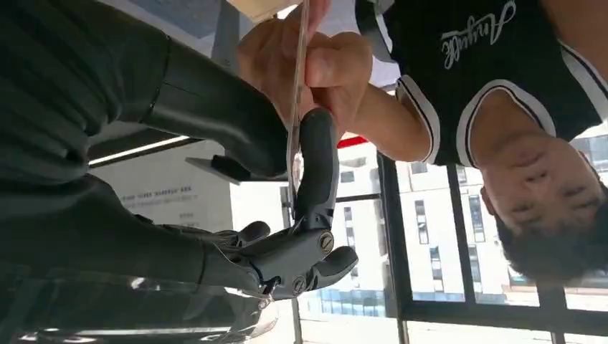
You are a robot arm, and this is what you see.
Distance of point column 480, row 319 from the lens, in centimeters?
Approximately 295.4 cm
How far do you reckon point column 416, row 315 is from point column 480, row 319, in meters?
Approximately 0.584 m
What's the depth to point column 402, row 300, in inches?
Approximately 130.1 in
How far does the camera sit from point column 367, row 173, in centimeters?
Approximately 376.0 cm
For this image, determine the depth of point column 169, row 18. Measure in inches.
Approximately 74.2 in
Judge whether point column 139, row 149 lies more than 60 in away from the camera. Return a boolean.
True
